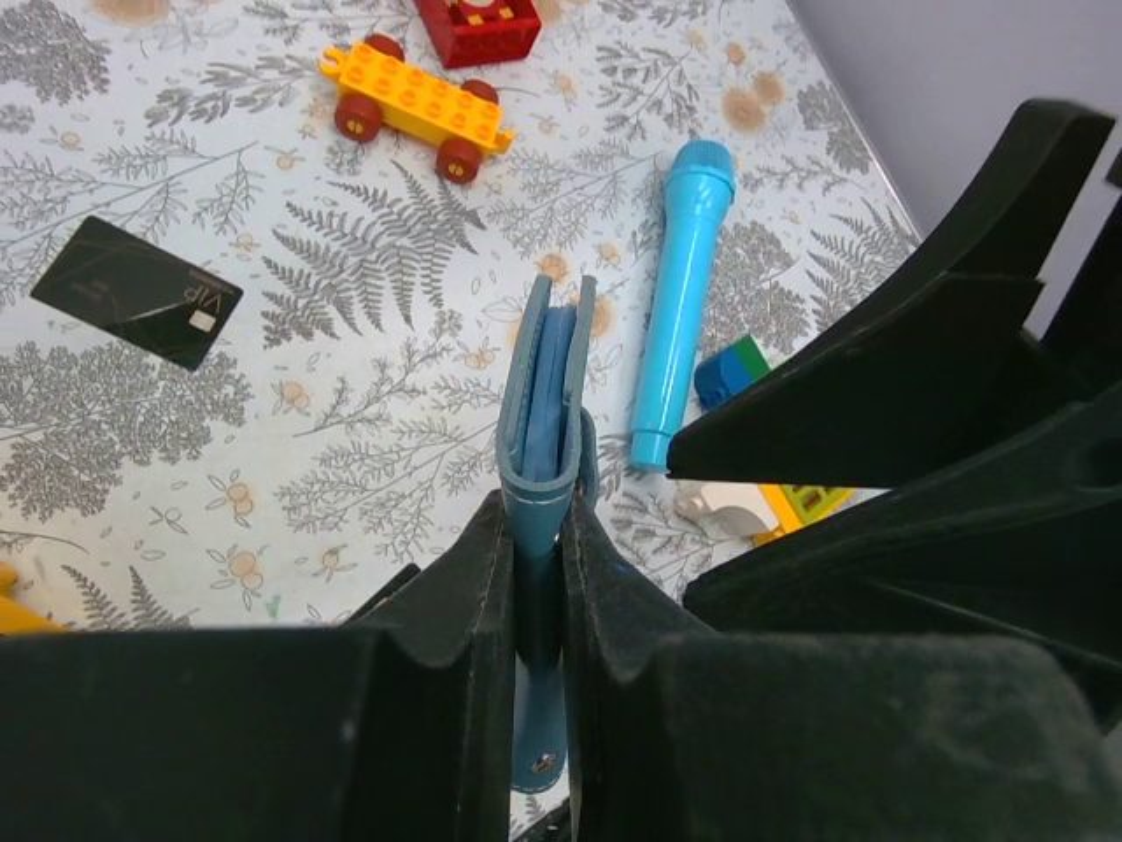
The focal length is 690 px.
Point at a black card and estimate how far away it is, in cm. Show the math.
Position in the image: (114, 281)
Opposite edges: (116, 336), (158, 249)
Size in the image = √((158 − 116)² + (336 − 249)²) = 97 px
True size ≈ 5.2 cm
Distance = focal length × true size ÷ size in the image = 690 × 5.2 ÷ 97 = 37.0 cm
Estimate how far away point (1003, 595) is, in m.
0.128
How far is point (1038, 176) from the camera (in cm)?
14.6
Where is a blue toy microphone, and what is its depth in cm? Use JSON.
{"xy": [698, 192], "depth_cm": 45.8}
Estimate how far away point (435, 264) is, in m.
0.422
